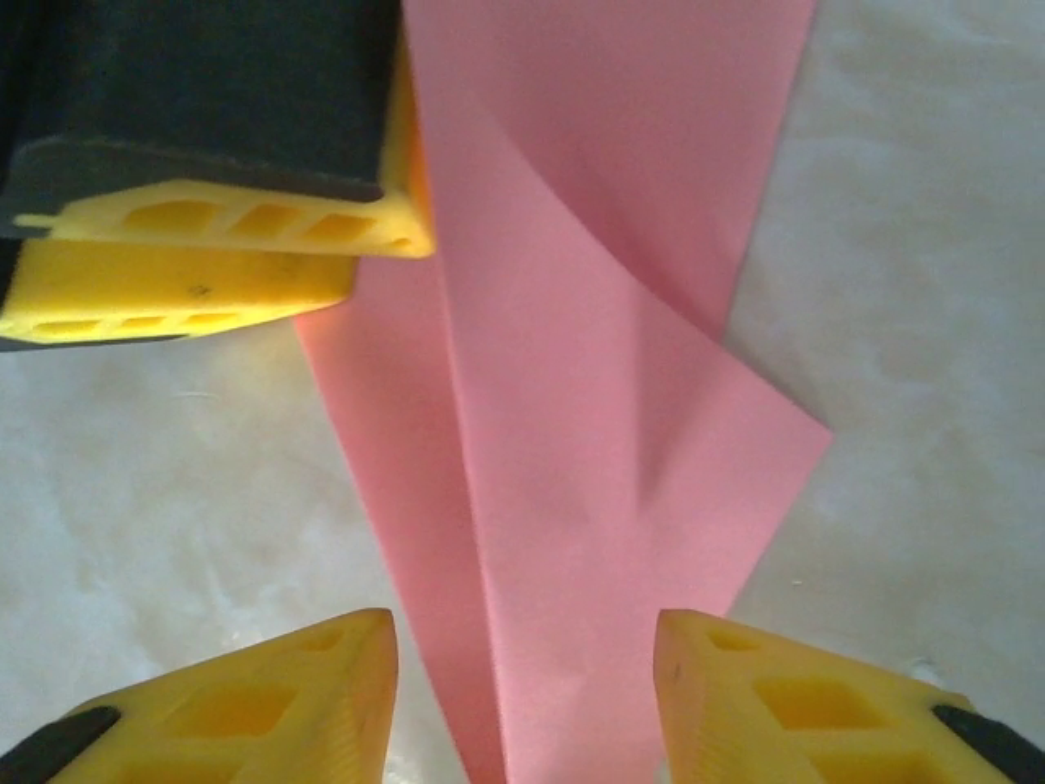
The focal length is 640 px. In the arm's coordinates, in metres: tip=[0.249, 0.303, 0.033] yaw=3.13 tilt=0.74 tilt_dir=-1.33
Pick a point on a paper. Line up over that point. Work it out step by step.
Paper: at (575, 469)
Going straight down, the gripper lands at: (555, 628)
Offset right in the image ≈ 0.005 m
Offset up in the image ≈ 0.028 m
Image right, in the arm's axes = (cos(yaw), sin(yaw)) = (cos(3.13), sin(3.13)) = (-1.000, 0.012)
Image up, in the arm's axes = (-sin(yaw), cos(yaw)) = (-0.012, -1.000)
Move = offset right · image right + offset up · image up = 0.005 · (-1.000, 0.012) + 0.028 · (-0.012, -1.000) = (-0.005, -0.028) m
Goal = tip + move = (0.249, 0.303) + (-0.005, -0.028) = (0.244, 0.275) m
Length of the move = √((-0.005)² + (-0.028)²) = 0.028 m
Lined up to begin with (within 0.02 m)? 0.028 ≥ 0.02, so no
